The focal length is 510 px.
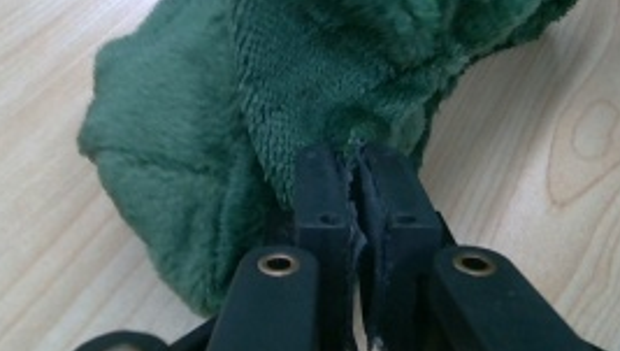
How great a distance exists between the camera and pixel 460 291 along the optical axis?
0.067 meters

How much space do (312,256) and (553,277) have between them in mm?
102

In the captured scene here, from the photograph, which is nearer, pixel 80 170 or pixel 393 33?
pixel 393 33

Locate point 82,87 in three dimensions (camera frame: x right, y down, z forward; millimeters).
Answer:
(-90, -35, 195)

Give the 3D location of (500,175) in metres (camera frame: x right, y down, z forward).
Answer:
(0.061, 0.000, 0.163)

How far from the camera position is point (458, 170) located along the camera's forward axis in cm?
16.5

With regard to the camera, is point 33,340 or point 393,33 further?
point 33,340

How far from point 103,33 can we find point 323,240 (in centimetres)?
17.1

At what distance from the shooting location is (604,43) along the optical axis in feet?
0.599

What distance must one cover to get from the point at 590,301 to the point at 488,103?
0.070 metres

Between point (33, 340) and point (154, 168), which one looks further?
point (33, 340)

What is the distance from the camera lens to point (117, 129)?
118mm

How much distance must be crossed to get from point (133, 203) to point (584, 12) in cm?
17.6

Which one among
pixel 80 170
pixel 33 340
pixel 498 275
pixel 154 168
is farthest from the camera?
pixel 80 170

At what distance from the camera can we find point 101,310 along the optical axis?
0.154m

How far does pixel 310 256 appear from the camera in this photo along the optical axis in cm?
7.4

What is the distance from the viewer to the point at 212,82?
0.371 feet

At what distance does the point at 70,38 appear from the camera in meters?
0.207

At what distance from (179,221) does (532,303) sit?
0.062 m

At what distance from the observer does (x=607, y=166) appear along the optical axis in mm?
161

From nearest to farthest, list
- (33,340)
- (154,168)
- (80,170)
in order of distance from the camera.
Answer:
(154,168) → (33,340) → (80,170)

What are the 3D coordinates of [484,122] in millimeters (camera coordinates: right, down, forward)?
(59, -18, 172)

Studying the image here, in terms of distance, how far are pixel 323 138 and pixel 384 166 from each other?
18 millimetres
